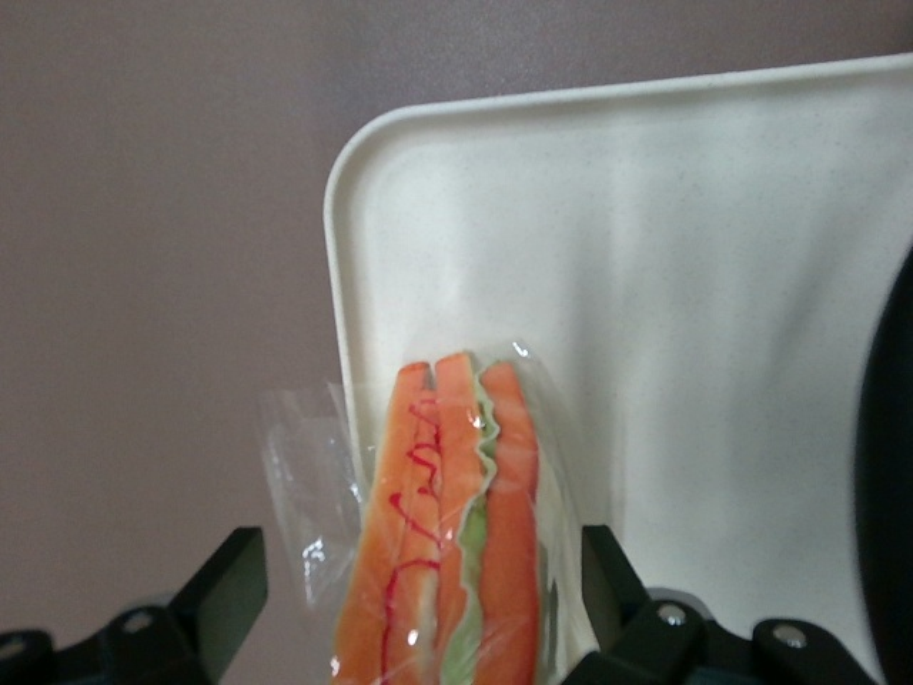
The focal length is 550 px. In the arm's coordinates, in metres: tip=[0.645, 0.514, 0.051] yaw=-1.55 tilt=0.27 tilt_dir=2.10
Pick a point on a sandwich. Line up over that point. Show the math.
Sandwich: pixel (450, 528)
Going straight down, the gripper lands at: (428, 532)
Gap right in the picture ≈ 0.010 m
Gap up in the picture ≈ 0.011 m
Picture right, in the arm's axes = (cos(yaw), sin(yaw)) = (cos(-1.55), sin(-1.55)) = (0.021, -1.000)
Picture up, in the arm's axes = (-sin(yaw), cos(yaw)) = (1.000, 0.021)
Move = gap right · picture right + gap up · picture up = 0.010 · (0.021, -1.000) + 0.011 · (1.000, 0.021) = (0.011, -0.010) m
Goal = tip + move = (0.645, 0.514) + (0.011, -0.010) = (0.656, 0.504) m
Distance to move = √(0.011² + (-0.010)²) = 0.015 m
Already lined up (within 0.02 m)? 0.015 < 0.02, so yes
